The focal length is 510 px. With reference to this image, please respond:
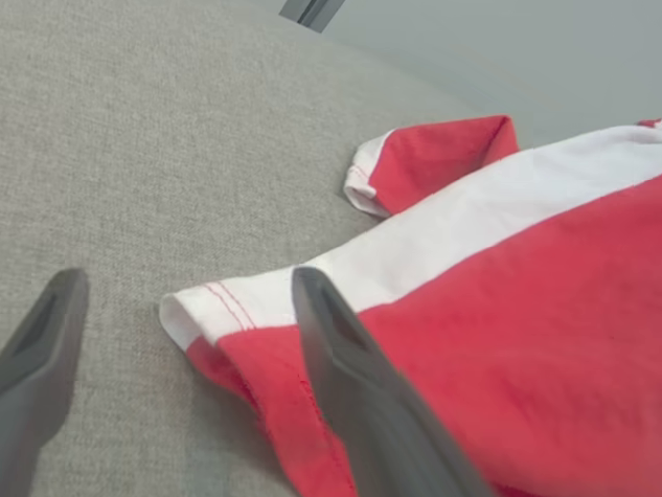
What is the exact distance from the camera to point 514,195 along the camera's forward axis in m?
0.216

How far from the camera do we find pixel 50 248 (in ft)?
0.430

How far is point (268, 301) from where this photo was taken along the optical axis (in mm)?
146

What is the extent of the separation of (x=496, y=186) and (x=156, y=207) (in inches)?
5.08

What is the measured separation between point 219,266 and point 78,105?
0.259 feet

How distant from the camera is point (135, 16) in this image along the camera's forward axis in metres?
0.230

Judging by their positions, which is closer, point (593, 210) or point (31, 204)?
point (31, 204)

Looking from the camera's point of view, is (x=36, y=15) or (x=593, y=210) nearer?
(x=36, y=15)

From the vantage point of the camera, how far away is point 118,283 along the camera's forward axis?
0.458 ft

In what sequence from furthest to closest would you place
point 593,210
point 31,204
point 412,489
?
point 593,210 > point 31,204 > point 412,489

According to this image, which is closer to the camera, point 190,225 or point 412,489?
point 412,489

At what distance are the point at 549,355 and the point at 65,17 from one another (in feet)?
0.726

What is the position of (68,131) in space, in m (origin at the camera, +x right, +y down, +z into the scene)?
(-0.088, -0.040, 0.158)

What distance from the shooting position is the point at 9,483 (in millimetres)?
62

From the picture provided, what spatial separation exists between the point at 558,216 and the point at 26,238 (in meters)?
0.191

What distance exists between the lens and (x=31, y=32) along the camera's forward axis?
0.176m

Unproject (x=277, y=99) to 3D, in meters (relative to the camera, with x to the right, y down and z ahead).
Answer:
(-0.026, -0.074, 0.254)

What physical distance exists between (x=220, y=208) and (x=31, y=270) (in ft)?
0.237

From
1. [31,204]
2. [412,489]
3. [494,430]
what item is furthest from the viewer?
[494,430]

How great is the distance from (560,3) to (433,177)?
18.31 inches

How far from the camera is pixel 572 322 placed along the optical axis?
0.199 metres

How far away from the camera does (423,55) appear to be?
0.618m

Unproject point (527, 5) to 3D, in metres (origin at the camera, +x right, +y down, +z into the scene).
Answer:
(0.207, -0.262, 0.597)
